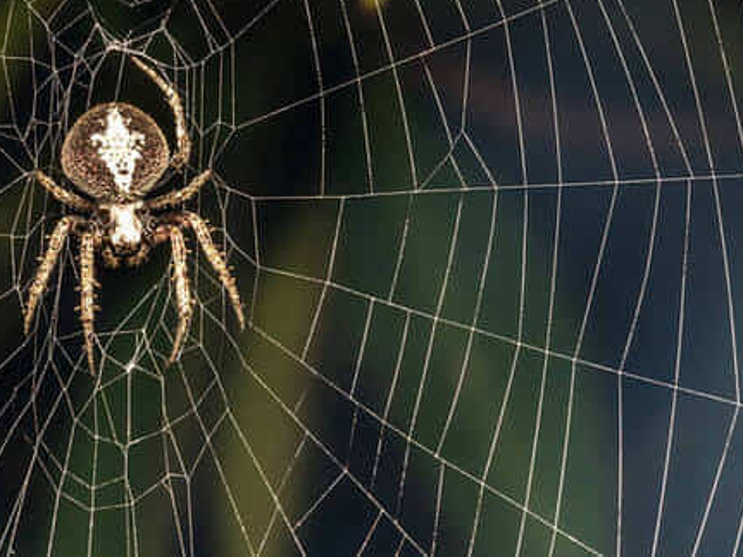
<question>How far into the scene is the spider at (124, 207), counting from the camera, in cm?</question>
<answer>17.9 centimetres</answer>
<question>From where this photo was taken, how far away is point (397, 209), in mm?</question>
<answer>175 millimetres</answer>
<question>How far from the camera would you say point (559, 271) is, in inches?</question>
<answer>6.8 inches</answer>
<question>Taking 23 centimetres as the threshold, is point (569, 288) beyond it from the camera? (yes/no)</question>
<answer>no</answer>
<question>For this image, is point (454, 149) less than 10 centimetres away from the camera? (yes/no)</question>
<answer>no</answer>
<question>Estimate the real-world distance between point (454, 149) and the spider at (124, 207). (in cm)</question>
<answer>3.1 centimetres</answer>
